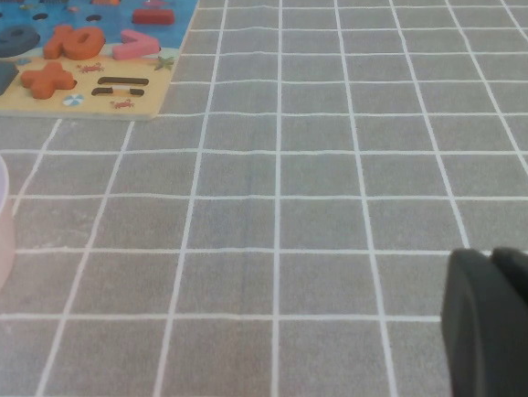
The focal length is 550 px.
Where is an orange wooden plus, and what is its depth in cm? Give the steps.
Position in the image: (42, 81)
Opposite edges: (27, 88), (68, 72)
Size in pixels = sqrt((68 - 27)^2 + (88 - 72)^2) = 44 px
Physical size ≈ 3.0 cm
Depth = focal length * physical size / size in pixels = 550 * 3.0 / 44 = 37.5 cm
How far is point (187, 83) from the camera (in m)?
0.402
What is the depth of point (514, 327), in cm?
8.1
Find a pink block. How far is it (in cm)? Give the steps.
Position in the image: (138, 44)
Opposite edges: (115, 46), (156, 39)
Size in pixels = sqrt((156 - 115)^2 + (46 - 39)^2) = 42 px
Physical size ≈ 3.3 cm
Depth = focal length * physical size / size in pixels = 550 * 3.3 / 42 = 43.2 cm
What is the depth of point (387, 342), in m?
0.249
